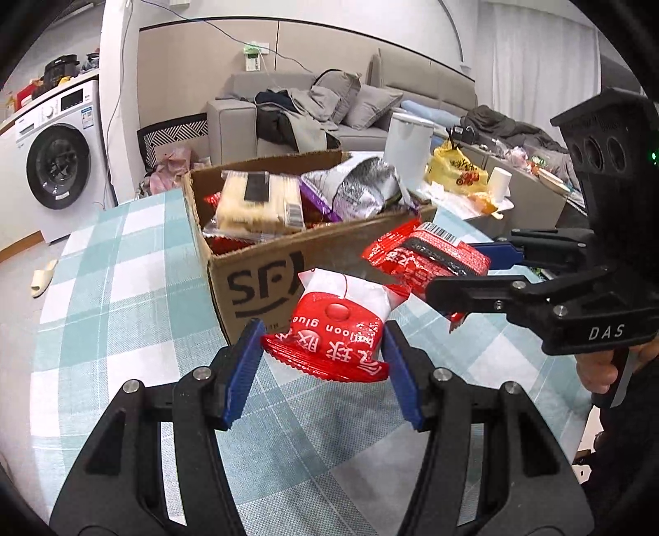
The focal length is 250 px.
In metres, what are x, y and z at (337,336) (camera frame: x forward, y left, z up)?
(0.109, -0.007, -0.035)

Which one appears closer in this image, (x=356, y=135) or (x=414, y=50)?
(x=356, y=135)

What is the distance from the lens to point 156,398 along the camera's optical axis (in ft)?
0.203

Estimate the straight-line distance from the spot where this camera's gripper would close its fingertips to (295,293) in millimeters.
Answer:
96

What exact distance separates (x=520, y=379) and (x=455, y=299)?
0.709 ft

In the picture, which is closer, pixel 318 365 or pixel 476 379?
pixel 318 365

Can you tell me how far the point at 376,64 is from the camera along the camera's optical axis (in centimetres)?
226.8

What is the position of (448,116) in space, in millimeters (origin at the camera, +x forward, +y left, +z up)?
(2413, -1499, 1694)

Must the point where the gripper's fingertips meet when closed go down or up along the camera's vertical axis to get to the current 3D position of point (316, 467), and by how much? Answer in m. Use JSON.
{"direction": "down", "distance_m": 0.145}

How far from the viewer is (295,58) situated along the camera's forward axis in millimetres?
1946

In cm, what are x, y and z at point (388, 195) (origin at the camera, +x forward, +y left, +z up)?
(24.8, -6.7, 6.4)

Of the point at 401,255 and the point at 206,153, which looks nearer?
the point at 401,255

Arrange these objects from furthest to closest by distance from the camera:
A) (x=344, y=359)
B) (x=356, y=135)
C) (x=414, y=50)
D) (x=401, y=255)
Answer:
(x=414, y=50) → (x=356, y=135) → (x=401, y=255) → (x=344, y=359)

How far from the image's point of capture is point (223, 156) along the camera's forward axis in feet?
4.712

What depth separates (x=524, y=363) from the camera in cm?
23.4

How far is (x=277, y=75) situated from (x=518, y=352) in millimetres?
2572

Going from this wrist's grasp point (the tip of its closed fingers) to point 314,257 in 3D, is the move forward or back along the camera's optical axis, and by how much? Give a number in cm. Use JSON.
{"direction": "forward", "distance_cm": 8.1}

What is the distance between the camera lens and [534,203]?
102.7 centimetres

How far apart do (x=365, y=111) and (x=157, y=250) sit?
213.3 cm

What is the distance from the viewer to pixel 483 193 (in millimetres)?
925

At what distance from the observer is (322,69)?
2.132m

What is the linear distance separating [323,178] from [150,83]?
245.4 centimetres

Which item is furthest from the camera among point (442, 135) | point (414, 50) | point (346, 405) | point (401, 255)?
point (414, 50)

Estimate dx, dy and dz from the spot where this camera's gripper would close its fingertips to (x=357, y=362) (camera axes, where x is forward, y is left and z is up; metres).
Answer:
(-0.026, -0.015, -0.011)

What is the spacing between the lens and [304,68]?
2.054m

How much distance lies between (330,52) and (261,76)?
836mm

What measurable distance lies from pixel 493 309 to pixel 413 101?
3336 millimetres
